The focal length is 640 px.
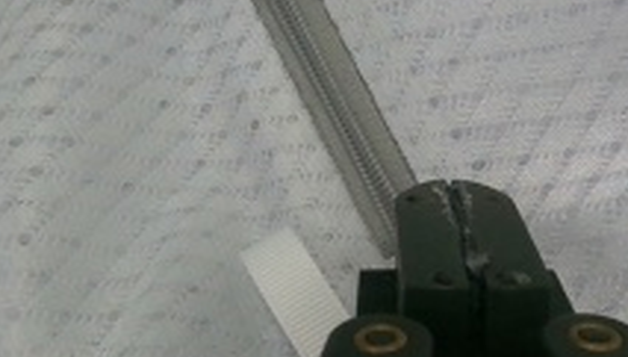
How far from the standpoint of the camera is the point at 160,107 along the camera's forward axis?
12.7 cm

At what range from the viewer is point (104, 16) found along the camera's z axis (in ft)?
0.444

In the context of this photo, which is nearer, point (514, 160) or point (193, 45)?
point (514, 160)

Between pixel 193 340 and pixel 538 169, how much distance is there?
6.1 cm

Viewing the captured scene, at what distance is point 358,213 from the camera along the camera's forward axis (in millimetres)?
105

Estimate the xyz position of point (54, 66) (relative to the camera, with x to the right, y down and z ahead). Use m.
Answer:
(-0.047, -0.020, 0.128)

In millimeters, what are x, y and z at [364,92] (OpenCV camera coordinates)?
(9, -15, 115)

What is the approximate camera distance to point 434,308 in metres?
0.074

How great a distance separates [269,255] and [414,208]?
0.022 m

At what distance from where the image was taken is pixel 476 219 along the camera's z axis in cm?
8.7

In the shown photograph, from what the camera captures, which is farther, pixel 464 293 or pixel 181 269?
pixel 181 269

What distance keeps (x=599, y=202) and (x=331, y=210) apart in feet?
0.141

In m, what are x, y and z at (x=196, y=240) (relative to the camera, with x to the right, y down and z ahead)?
(-0.019, 0.010, 0.110)

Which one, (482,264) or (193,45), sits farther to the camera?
(193,45)

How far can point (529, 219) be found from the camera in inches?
3.85

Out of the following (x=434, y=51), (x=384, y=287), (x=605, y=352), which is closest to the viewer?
(x=605, y=352)

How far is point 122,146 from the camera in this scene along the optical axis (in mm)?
122

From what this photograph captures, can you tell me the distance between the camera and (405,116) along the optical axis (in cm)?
11.0

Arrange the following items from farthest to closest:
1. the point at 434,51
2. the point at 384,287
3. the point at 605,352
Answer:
1. the point at 434,51
2. the point at 384,287
3. the point at 605,352

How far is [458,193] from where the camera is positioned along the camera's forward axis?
0.095 m

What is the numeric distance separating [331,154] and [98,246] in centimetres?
4.2

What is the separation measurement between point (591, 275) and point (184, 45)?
0.293 feet
